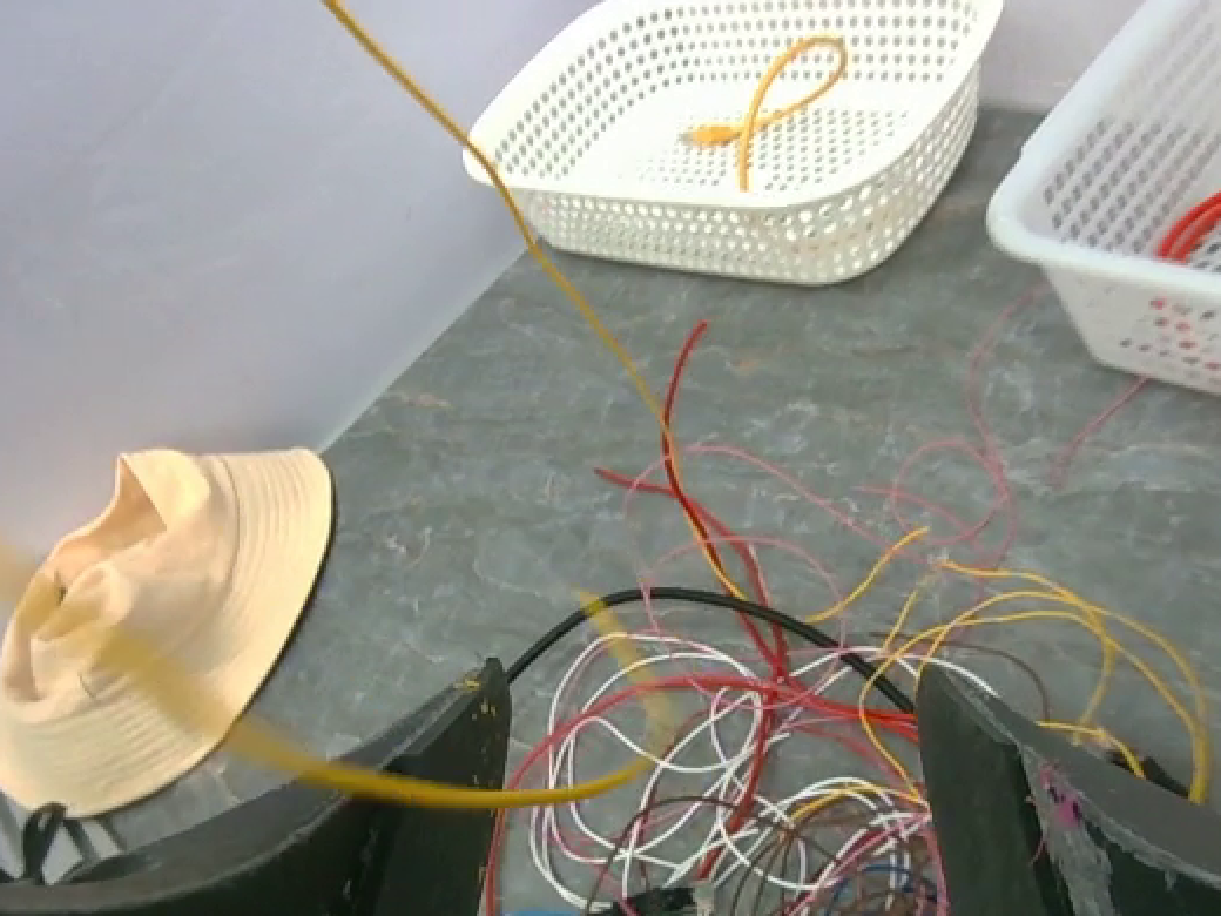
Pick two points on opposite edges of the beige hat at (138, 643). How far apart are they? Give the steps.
Actual size ≈ 25.8 cm
Endpoints: (33, 807), (261, 454)
Size in pixels = √((261 - 33)² + (807 - 454)²) = 420 px
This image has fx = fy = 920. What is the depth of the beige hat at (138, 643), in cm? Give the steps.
Depth = focal length × actual size / size in pixels = 920 × 25.8 / 420 = 56.5 cm
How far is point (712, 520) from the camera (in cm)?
50.4
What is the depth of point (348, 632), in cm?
55.0
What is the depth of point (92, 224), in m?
0.574
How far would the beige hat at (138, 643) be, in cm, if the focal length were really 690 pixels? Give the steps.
Depth = focal length × actual size / size in pixels = 690 × 25.8 / 420 = 42.4 cm
